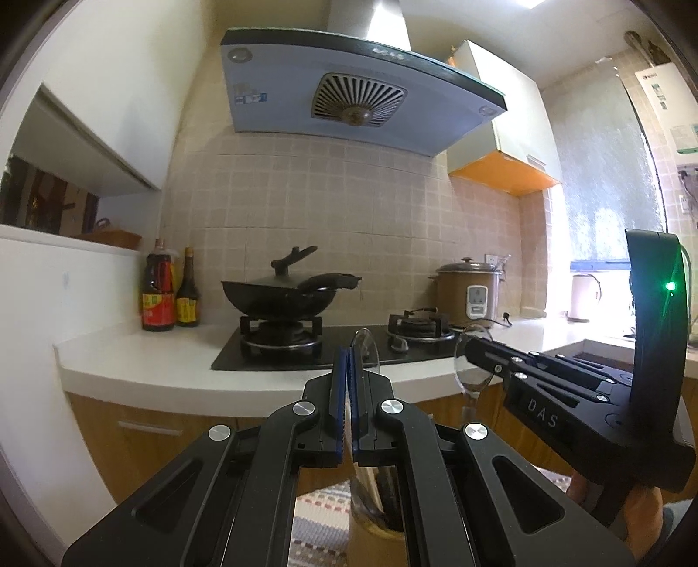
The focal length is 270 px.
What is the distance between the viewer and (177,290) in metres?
0.806

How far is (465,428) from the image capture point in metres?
0.067

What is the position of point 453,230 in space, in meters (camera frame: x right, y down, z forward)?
(0.495, -0.278, 1.174)

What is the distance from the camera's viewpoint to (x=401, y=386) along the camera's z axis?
0.456 meters

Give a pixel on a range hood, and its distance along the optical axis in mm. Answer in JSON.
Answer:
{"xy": [349, 92], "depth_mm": 718}

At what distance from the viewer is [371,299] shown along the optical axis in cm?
107.2

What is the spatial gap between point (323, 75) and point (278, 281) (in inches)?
25.87

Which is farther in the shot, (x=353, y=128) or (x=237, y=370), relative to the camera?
(x=353, y=128)

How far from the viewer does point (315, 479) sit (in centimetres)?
43.6

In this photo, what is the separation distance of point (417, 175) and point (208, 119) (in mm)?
956

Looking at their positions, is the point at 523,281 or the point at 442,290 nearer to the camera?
the point at 442,290

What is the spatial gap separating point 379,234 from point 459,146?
1.946ft

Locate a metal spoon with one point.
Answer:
[365, 349]

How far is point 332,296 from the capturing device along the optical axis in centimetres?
71.3

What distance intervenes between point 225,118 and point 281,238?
59.1 cm

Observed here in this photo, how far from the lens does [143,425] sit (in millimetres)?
336

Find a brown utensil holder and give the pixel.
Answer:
(375, 539)

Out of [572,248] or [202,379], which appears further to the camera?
[572,248]

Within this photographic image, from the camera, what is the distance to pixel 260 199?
93.9cm

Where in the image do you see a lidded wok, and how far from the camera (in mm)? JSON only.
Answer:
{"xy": [284, 297], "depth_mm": 578}

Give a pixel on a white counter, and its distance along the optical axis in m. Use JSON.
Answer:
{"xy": [183, 371], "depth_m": 0.419}

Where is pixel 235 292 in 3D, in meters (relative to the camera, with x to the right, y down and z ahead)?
(-0.270, 0.007, 0.607)
